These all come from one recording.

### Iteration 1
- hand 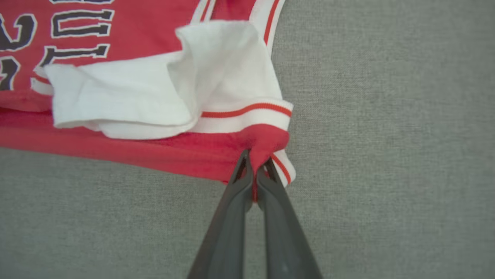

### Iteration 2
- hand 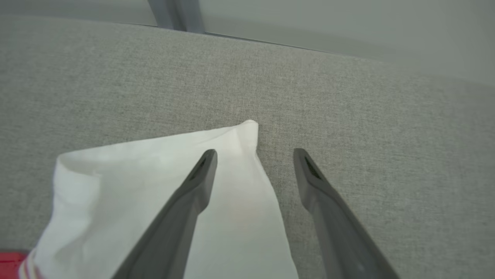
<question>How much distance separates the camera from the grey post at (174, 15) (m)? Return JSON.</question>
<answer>{"estimate_m": 0.434}</answer>
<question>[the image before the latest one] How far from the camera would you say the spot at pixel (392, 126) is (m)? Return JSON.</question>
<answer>{"estimate_m": 0.134}</answer>
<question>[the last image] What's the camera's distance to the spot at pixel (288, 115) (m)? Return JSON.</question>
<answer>{"estimate_m": 0.142}</answer>
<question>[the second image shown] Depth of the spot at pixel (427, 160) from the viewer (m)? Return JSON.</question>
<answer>{"estimate_m": 0.141}</answer>
